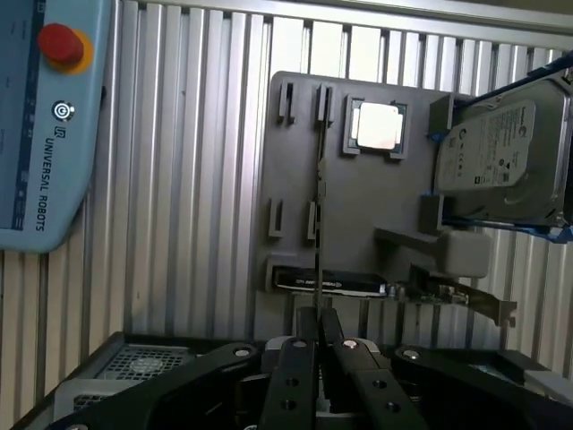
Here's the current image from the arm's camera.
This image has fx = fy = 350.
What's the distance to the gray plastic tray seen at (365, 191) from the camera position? 35.4 centimetres.
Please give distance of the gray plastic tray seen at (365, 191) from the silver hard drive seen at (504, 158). 12.6 centimetres.
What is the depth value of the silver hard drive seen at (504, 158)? 26.0 centimetres.
